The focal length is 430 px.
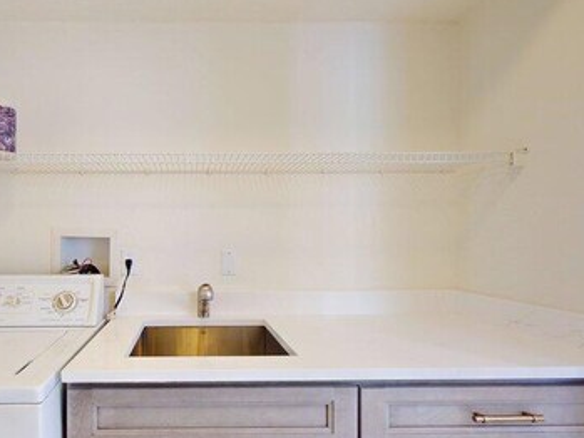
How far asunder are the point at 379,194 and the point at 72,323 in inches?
50.0

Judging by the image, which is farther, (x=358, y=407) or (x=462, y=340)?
(x=462, y=340)

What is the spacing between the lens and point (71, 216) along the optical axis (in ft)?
5.05

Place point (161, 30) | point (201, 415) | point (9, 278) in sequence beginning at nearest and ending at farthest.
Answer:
point (201, 415), point (9, 278), point (161, 30)

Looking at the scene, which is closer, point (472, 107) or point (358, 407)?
point (358, 407)

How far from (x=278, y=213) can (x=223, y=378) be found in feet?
2.88

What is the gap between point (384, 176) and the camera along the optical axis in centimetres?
185

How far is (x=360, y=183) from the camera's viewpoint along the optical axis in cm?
183

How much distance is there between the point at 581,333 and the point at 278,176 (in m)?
1.03

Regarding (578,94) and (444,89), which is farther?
(444,89)

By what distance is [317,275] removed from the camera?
5.83 ft

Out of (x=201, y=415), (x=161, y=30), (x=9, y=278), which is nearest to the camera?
(x=201, y=415)

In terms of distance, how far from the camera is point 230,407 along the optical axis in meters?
1.00

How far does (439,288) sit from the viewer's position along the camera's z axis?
74.1 inches

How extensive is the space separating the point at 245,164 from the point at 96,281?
72 centimetres

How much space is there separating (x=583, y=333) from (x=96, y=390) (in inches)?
50.0

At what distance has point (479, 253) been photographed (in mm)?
1787

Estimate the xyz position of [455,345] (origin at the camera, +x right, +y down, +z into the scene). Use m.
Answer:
(0.44, 0.36, 1.33)

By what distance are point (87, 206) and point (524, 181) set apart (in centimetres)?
151

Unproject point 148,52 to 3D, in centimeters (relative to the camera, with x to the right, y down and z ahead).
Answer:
(-57, -66, 164)

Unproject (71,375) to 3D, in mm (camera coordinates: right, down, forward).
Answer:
(-504, 360, 887)

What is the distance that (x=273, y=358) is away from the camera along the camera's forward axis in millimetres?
1094

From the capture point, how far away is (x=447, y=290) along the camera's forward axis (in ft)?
6.13
